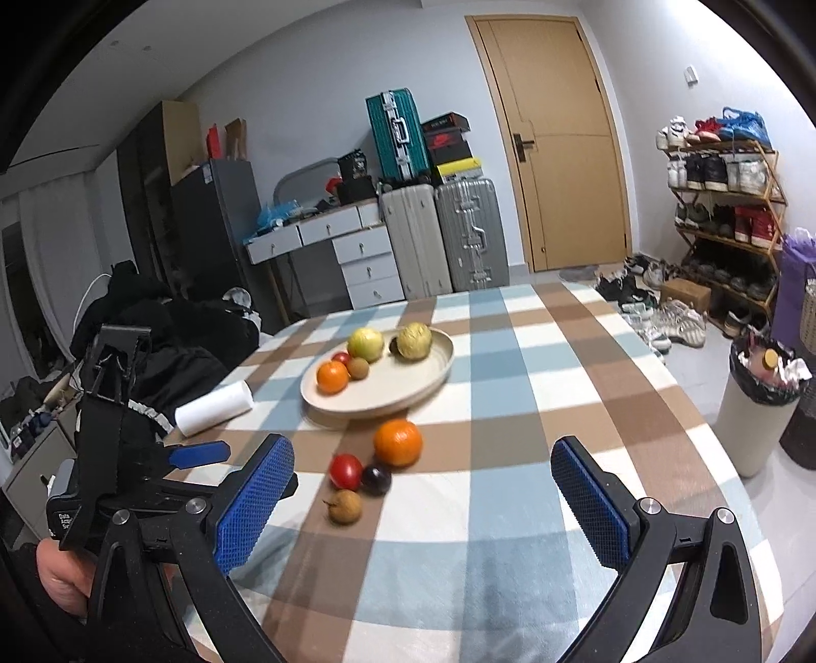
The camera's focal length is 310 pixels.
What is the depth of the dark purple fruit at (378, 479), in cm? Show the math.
True size ~ 2.4 cm
Edge pixels: (361, 474), (391, 484)
Size in pixels = sqrt((391 - 361)**2 + (484 - 474)**2) = 32 px
Depth = focal length * true size / size in pixels = 310 * 2.4 / 32 = 23.2 cm
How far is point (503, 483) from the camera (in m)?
0.216
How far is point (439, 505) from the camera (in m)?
0.211
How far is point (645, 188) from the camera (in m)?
1.658
